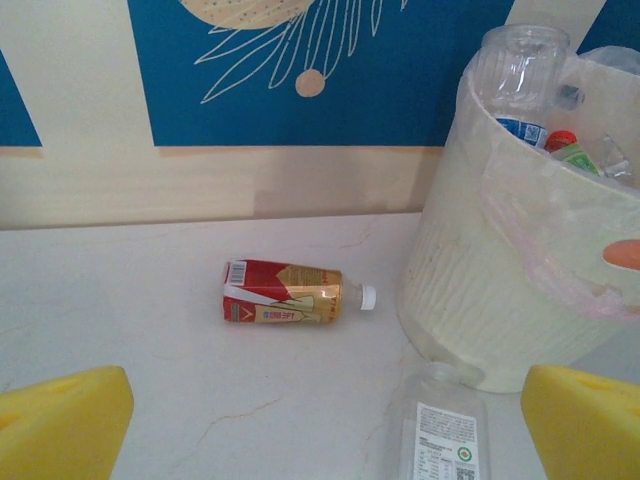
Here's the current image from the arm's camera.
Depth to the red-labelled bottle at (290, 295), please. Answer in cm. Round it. I'd estimate 45 centimetres.
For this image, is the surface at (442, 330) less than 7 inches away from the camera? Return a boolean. False
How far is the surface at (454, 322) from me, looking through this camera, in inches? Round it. It's about 16 inches away.
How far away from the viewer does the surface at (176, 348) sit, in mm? Its depth is about 444 millimetres.
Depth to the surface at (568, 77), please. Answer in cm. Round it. Approximately 40 centimetres.
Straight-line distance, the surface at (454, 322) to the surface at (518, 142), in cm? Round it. 20 centimetres or so.
